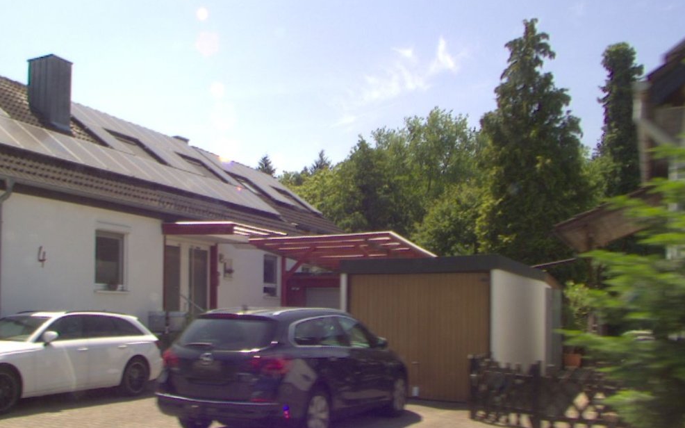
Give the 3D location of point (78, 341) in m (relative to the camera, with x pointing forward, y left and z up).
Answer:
(10.21, 4.15, -1.91)

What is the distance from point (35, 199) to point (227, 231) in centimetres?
429

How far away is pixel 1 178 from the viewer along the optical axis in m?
11.4

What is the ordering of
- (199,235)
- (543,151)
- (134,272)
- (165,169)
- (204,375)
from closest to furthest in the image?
(204,375) < (134,272) < (199,235) < (165,169) < (543,151)

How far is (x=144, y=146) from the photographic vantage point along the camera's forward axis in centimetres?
2025

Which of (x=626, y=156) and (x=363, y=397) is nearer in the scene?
(x=363, y=397)

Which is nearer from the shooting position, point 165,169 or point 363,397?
point 363,397

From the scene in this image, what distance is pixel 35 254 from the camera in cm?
1216

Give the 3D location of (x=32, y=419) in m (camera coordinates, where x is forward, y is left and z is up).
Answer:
(8.26, 4.03, -2.55)

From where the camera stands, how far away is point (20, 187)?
1171 centimetres

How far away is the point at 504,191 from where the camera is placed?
1014 inches

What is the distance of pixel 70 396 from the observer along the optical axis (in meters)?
10.6

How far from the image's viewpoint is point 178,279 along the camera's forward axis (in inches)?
659

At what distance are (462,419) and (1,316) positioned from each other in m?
7.92

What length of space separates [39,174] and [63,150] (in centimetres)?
204

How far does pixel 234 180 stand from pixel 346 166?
57996 mm

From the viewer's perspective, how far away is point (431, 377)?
11.8 meters

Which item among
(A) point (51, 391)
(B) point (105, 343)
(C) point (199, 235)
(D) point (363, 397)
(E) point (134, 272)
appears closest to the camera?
(D) point (363, 397)

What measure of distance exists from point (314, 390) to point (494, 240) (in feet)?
63.1

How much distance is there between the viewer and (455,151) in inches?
3277

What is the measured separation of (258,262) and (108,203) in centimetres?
669

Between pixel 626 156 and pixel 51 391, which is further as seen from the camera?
pixel 626 156

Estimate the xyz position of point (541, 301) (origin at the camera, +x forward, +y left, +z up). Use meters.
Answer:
(15.85, -4.40, -1.91)
